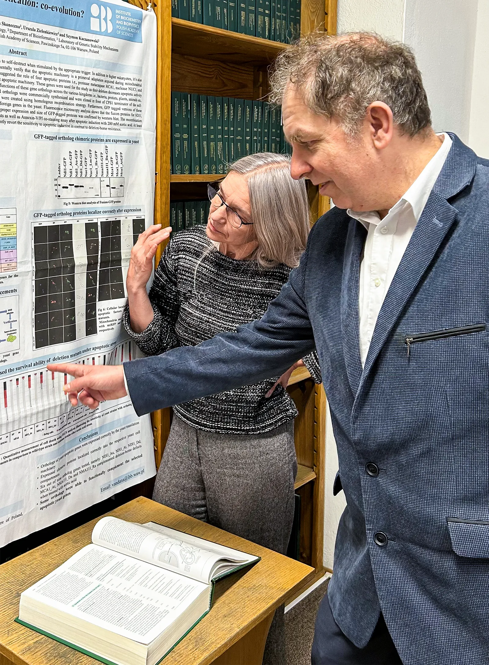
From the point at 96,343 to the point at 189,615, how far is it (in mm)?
731

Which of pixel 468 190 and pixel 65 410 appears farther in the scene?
pixel 65 410

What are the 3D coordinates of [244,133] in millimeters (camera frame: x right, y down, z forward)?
(-2, -679, 2203)

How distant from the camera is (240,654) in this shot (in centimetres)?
141

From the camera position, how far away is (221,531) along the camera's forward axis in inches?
63.6

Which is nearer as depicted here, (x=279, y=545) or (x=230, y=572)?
(x=230, y=572)

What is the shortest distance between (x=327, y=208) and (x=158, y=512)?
54.5 inches

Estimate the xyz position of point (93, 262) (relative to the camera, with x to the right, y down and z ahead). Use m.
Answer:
(-0.38, -0.18, 1.62)

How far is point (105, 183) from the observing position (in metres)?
1.63

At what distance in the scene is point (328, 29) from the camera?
7.96 feet

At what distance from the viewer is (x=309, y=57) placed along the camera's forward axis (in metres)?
1.08

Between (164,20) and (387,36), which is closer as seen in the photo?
(164,20)

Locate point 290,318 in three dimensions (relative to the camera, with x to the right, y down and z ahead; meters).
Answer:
(0.10, -0.03, 1.35)

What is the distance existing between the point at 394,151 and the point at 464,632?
0.79 metres

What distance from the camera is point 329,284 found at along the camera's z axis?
48.8 inches

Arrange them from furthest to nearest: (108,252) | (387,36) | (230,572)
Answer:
(387,36) > (108,252) > (230,572)

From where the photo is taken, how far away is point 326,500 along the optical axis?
9.07 ft

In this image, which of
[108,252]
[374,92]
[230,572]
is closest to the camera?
[374,92]

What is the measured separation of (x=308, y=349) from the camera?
1400 mm

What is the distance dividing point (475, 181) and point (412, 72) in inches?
8.0

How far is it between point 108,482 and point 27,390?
1.35 ft

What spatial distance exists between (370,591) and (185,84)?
172 centimetres

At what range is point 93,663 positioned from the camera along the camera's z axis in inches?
45.7
